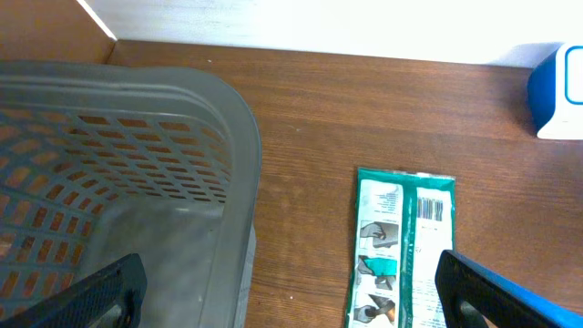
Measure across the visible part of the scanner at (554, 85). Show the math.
Real size ~ 13.0 cm
Opposite edges: (554, 52), (554, 138)
Apparent size = 138 - 52 = 86 px
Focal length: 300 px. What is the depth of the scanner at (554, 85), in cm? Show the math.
Depth = focal length * real size / apparent size = 300 * 13.0 / 86 = 45.3 cm
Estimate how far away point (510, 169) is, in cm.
45.4
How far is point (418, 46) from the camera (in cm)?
51.8
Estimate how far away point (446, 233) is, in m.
0.406
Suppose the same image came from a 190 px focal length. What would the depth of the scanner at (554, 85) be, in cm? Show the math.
Depth = focal length * real size / apparent size = 190 * 13.0 / 86 = 28.7 cm
